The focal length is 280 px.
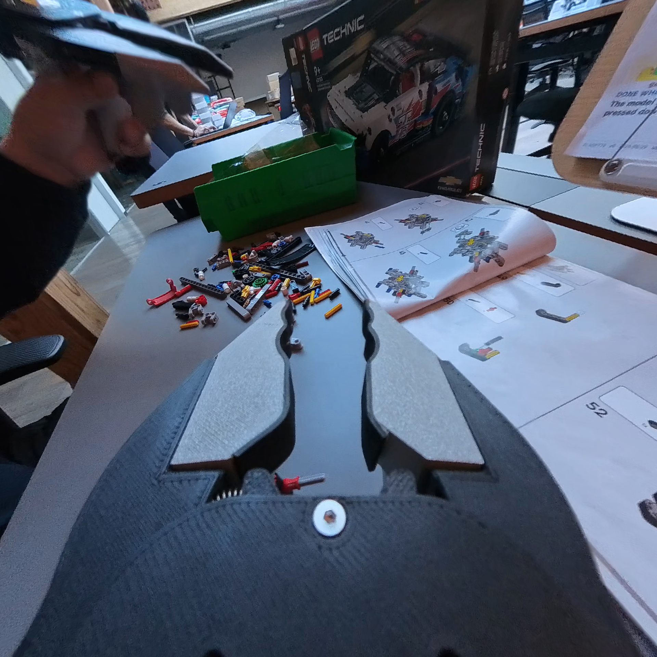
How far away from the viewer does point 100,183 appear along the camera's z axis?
13.975ft

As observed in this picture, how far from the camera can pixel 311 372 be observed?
244mm

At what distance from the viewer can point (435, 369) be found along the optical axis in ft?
0.29

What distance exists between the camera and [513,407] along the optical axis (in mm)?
178

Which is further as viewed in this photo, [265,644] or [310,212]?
[310,212]

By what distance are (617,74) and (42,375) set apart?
2.49 meters

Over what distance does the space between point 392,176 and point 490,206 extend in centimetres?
25.4

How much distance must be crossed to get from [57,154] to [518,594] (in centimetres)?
42.5

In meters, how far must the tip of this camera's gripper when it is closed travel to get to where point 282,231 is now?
0.40

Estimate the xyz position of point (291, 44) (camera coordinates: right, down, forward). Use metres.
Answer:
(-0.076, -0.577, 0.560)

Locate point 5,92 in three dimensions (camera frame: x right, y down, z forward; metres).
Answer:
(-3.543, -2.586, 3.022)

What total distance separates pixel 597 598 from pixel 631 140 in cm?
34.9

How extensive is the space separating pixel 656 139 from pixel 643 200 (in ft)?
0.46

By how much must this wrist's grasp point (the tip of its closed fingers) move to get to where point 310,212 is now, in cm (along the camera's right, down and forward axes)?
(-3.4, -20.4, 36.7)

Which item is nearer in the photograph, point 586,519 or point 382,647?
point 382,647

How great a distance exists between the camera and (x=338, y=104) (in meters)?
0.55

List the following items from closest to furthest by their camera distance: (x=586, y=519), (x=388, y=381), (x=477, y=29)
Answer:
(x=388, y=381), (x=586, y=519), (x=477, y=29)

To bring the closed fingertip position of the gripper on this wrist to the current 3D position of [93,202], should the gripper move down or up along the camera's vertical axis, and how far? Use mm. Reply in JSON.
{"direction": "up", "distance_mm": 1818}

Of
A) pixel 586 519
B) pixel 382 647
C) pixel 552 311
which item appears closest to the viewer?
pixel 382 647

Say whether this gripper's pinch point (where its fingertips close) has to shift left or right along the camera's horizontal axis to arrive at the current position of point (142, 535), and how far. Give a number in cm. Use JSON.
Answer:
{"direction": "left", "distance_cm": 3.4}

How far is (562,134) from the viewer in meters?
0.28

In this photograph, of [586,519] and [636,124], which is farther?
[636,124]

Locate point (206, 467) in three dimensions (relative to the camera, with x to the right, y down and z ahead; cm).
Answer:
(-2.7, 3.1, 6.2)

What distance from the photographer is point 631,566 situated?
4.67 inches

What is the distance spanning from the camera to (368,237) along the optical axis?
1.312 ft

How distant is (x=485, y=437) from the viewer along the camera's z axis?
0.07m

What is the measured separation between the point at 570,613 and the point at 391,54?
592 millimetres
